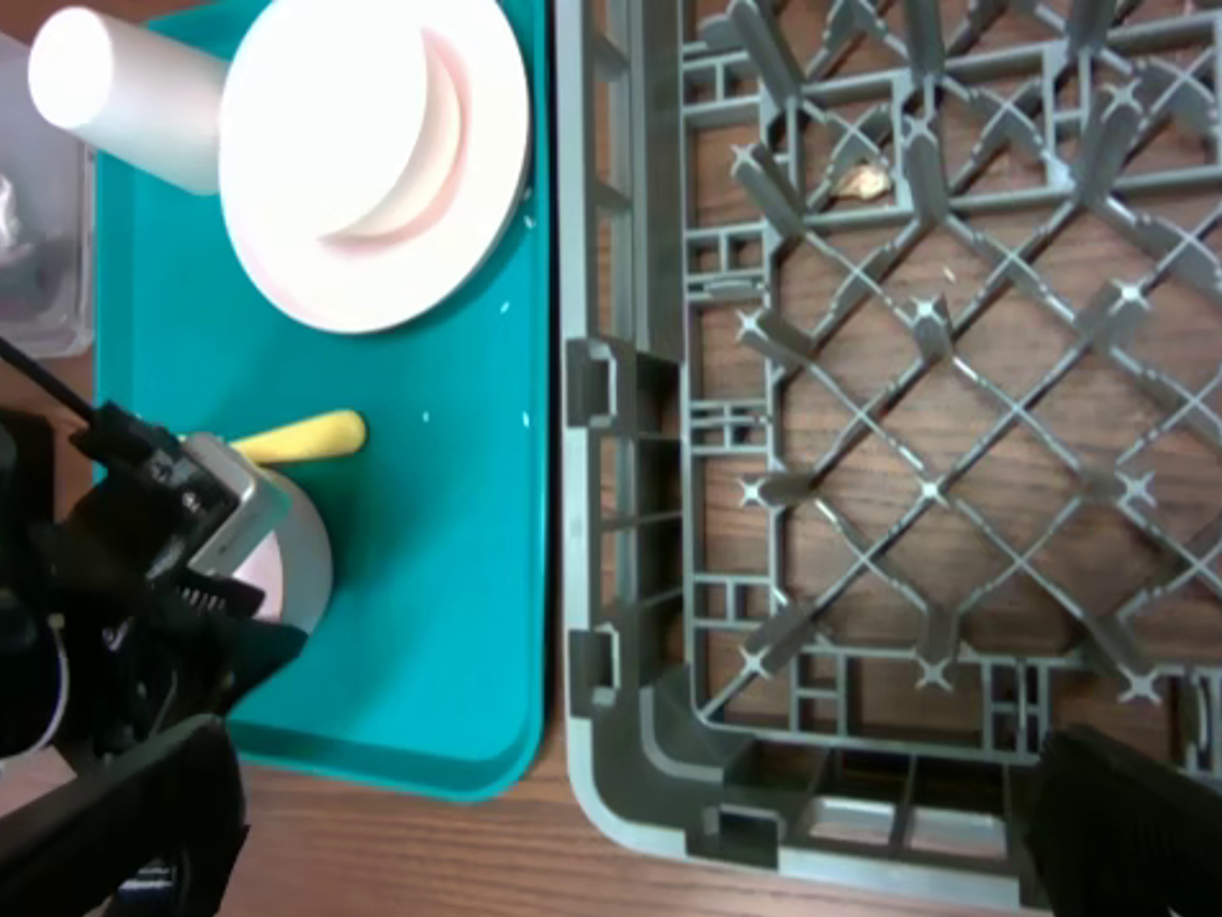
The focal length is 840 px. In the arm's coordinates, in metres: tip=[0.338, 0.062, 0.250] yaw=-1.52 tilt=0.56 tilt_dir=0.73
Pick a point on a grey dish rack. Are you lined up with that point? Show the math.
Grey dish rack: at (1061, 91)
Going straight down, the gripper lands at: (866, 547)
Offset right in the image ≈ 0.068 m
Offset up in the image ≈ 0.169 m
Image right, in the arm's axes = (cos(yaw), sin(yaw)) = (cos(-1.52), sin(-1.52)) = (0.051, -0.999)
Image up, in the arm's axes = (-sin(yaw), cos(yaw)) = (0.999, 0.051)
Move = offset right × image right + offset up × image up = 0.068 × (0.051, -0.999) + 0.169 × (0.999, 0.051) = (0.172, -0.059) m
Goal = tip + move = (0.338, 0.062) + (0.172, -0.059) = (0.510, 0.003) m
Length of the move = √(0.172² + (-0.059)²) = 0.182 m
Lined up (within 0.02 m)? 0.182 ≥ 0.02, so no
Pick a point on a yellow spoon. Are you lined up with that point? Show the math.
Yellow spoon: at (329, 435)
Going straight down, the gripper lands at: (866, 547)
Offset right in the image ≈ -0.261 m
Offset up in the image ≈ 0.044 m
Image right, in the arm's axes = (cos(yaw), sin(yaw)) = (cos(-1.52), sin(-1.52)) = (0.051, -0.999)
Image up, in the arm's axes = (-sin(yaw), cos(yaw)) = (0.999, 0.051)
Move = offset right × image right + offset up × image up = -0.261 × (0.051, -0.999) + 0.044 × (0.999, 0.051) = (0.031, 0.263) m
Goal = tip + move = (0.338, 0.062) + (0.031, 0.263) = (0.369, 0.325) m
Length of the move = √(0.031² + 0.263²) = 0.265 m
Lined up (within 0.02 m)? 0.265 ≥ 0.02, so no
